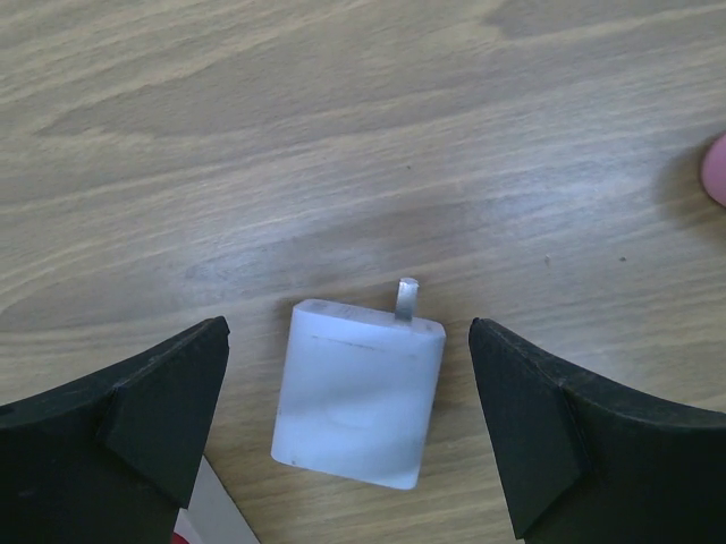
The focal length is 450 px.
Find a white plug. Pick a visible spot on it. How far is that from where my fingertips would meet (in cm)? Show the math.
Where the fingertips would meet: at (348, 326), depth: about 14.9 cm
White plug: at (361, 365), depth: about 14.9 cm
Ahead = object depth - fingertip depth = 14.9 - 14.9 = 0.0 cm
Right of the fingertips: about 0.4 cm
Down from the fingertips: about 1.3 cm
Straight-line distance = sqrt(ahead^2 + right^2 + down^2) = sqrt(0.0^2 + 0.4^2 + 1.3^2) = 1.4 cm
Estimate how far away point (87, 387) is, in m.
0.088
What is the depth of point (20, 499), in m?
0.063
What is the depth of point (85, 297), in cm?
19.1
